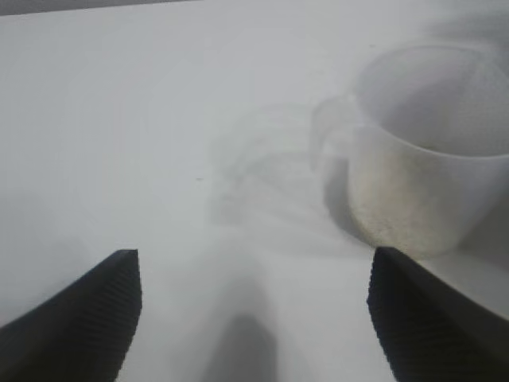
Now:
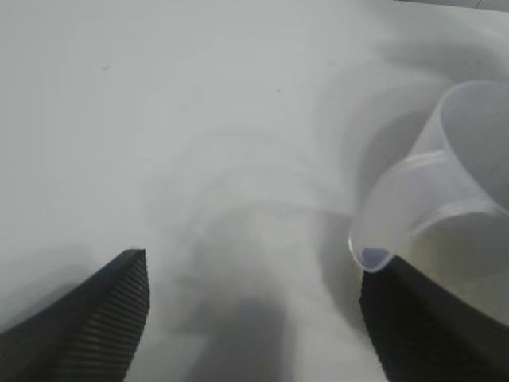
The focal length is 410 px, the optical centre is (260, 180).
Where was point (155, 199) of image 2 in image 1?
[211, 143]
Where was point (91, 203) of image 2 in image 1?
[170, 147]
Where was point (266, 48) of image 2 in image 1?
[312, 27]
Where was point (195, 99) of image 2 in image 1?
[247, 74]
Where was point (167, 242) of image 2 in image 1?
[215, 169]
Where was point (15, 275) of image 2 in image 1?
[125, 187]
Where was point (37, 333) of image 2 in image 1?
on the gripper
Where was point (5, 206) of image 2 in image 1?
[121, 150]
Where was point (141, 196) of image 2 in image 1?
[202, 141]
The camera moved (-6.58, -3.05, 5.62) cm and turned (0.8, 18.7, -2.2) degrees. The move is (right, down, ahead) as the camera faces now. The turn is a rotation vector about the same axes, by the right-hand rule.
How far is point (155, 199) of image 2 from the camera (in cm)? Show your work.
Same point in image 1: (211, 143)
Lens distortion: small
With the camera's turn undone = (211, 143) rotated by (-0.8, -18.7, 2.2) degrees = (66, 141)
Shift in x = 66 - 155 = -89 px
Pixels from centre = 66 - 260 = -194 px
Depth = (focal length × move right - pixels from centre × move ahead) / shift = (410 × (-6.58) - (-194) × 5.62) / (-89) = (-2697.8 - (-1090.28)) / (-89) = -1607.52 / (-89) = 18.1 cm
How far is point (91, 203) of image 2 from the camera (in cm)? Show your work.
Same point in image 1: (170, 147)
Lens distortion: small
With the camera's turn undone = (170, 147) rotated by (-0.8, -18.7, 2.2) degrees = (15, 142)
Shift in x = 15 - 91 = -76 px
Pixels from centre = 15 - 260 = -245 px
Depth = (focal length × move right - pixels from centre × move ahead) / shift = (410 × (-6.58) - (-245) × 5.62) / (-76) = (-2697.8 - (-1376.9)) / (-76) = -1320.9 / (-76) = 17.4 cm
